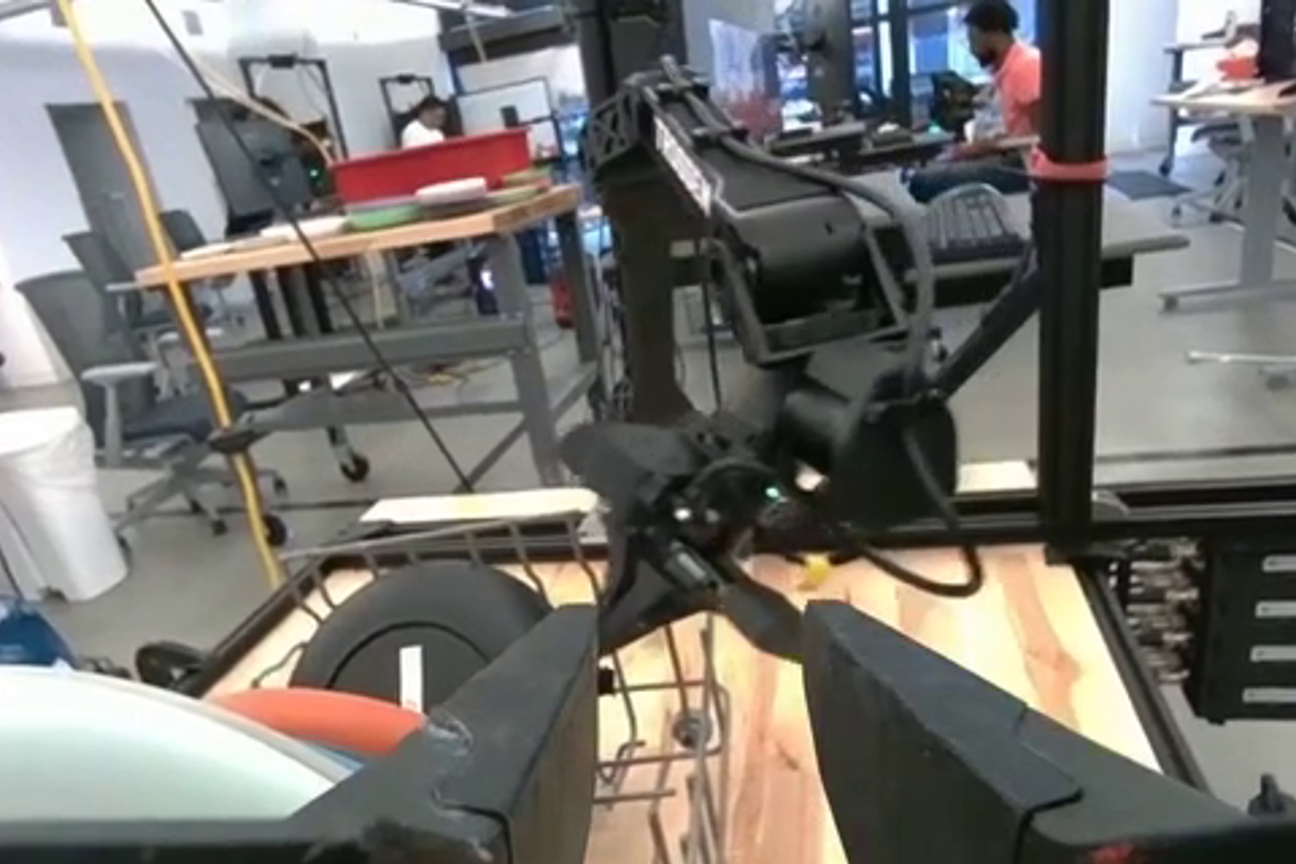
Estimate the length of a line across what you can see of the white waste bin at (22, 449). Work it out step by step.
Physical size: about 59.5 cm
Opposite edges: (1, 415), (102, 590)
Size in pixels = sqrt((102 - 1)^2 + (590 - 415)^2) = 202 px
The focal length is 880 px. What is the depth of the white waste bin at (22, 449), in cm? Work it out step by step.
Depth = focal length * physical size / size in pixels = 880 * 59.5 / 202 = 259.2 cm
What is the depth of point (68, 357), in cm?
277.0
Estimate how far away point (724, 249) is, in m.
0.419
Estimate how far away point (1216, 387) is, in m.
3.182
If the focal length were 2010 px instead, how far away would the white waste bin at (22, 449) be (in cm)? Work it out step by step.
Depth = focal length * physical size / size in pixels = 2010 * 59.5 / 202 = 592.1 cm
